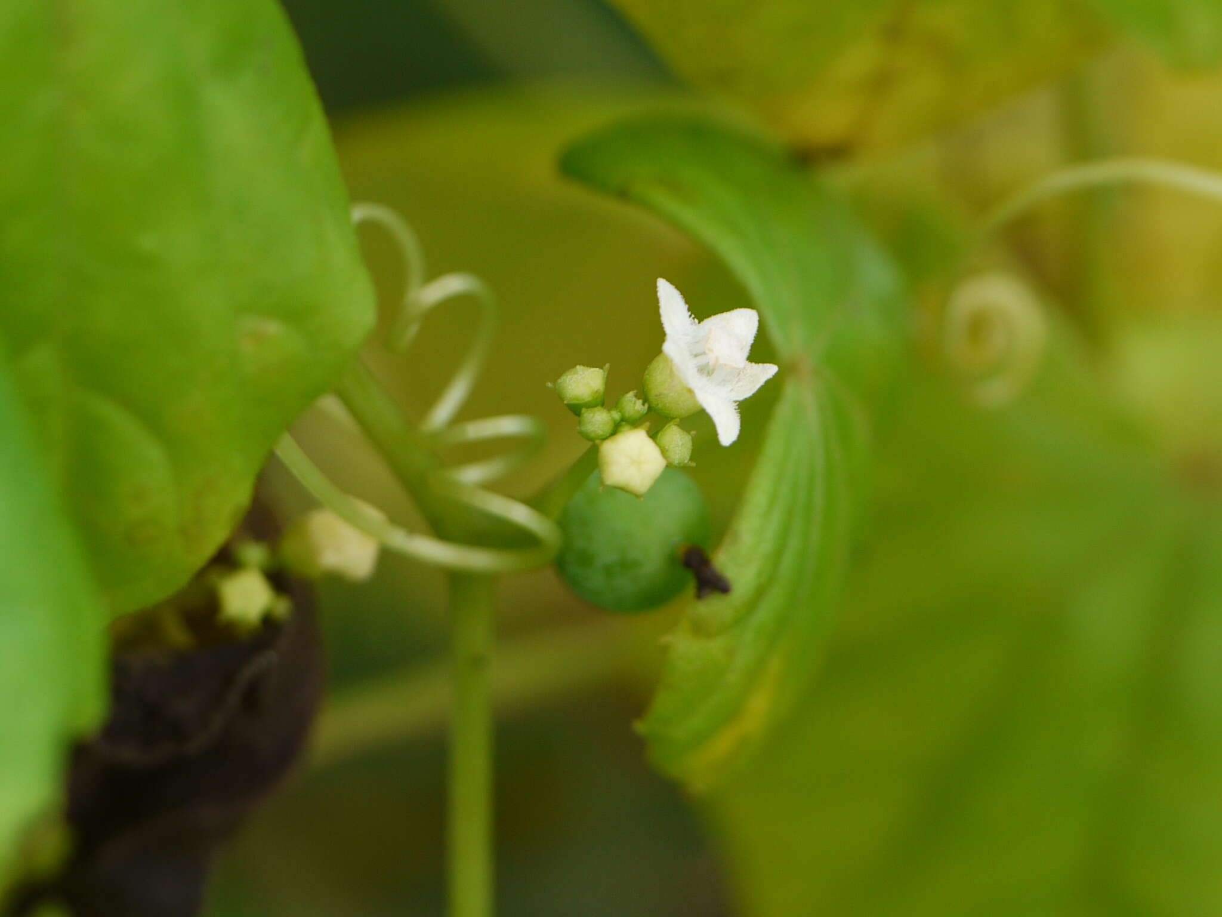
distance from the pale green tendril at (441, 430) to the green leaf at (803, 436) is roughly 2.2cm
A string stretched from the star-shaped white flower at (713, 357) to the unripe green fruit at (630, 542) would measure 1.4cm.
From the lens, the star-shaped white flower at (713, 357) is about 11.3cm away.
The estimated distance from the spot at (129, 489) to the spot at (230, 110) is 2.0cm.
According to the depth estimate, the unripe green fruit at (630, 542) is 12.2cm from the camera.
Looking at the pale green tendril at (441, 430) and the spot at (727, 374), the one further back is the pale green tendril at (441, 430).
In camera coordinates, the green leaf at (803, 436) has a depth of 13.1cm.
